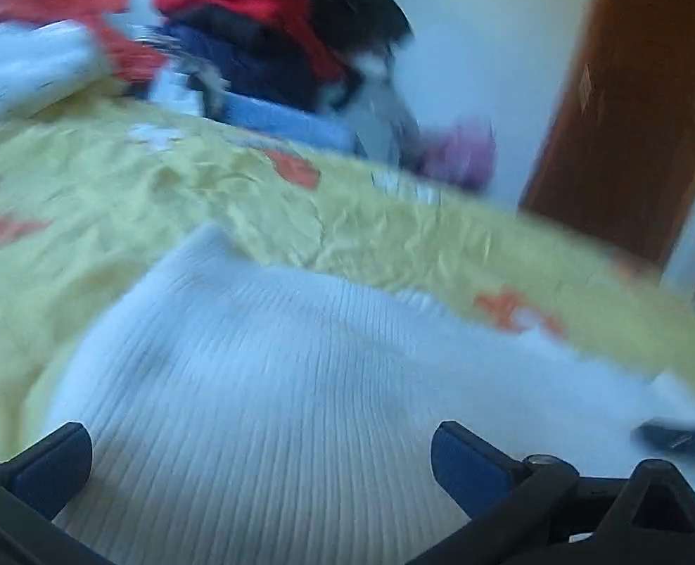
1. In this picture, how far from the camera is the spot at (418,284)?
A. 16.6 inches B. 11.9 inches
A.
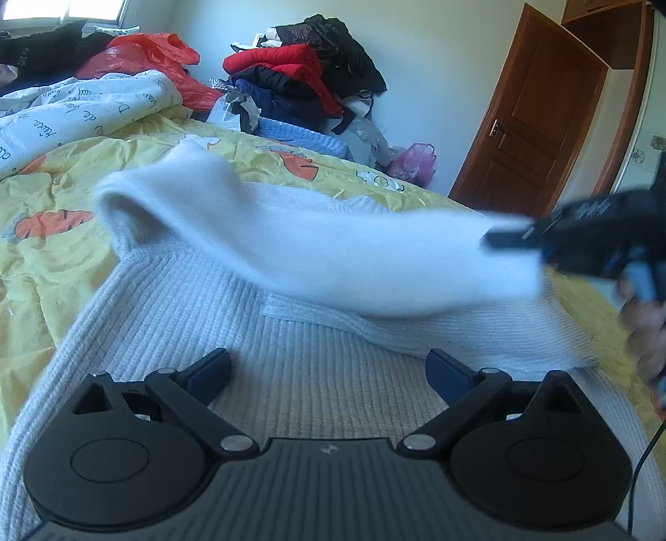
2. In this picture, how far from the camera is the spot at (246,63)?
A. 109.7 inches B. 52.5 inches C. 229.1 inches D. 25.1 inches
B.
